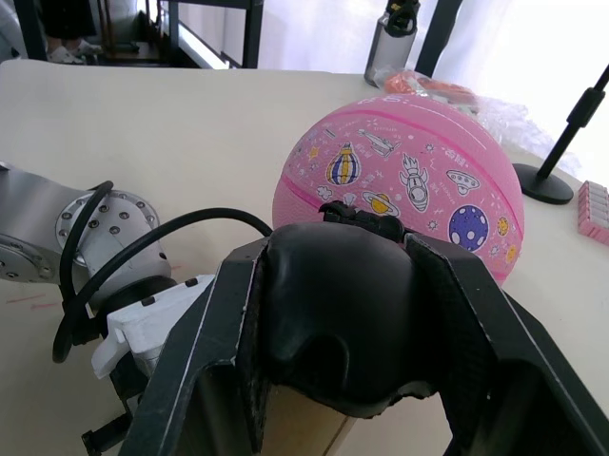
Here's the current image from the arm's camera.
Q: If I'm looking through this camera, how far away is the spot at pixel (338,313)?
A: approx. 6.6 cm
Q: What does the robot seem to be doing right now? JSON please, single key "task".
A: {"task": "reaching toward or handling a ball on a table"}
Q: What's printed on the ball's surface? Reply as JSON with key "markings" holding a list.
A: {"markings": ["rockets", "ringed planets", "stars", "hot air balloon"]}
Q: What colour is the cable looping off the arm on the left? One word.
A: Black
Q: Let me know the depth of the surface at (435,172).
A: approx. 21.2 cm
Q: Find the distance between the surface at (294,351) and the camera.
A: approx. 6.4 cm
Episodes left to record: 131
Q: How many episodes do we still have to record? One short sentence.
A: There are 131 episodes left to record.
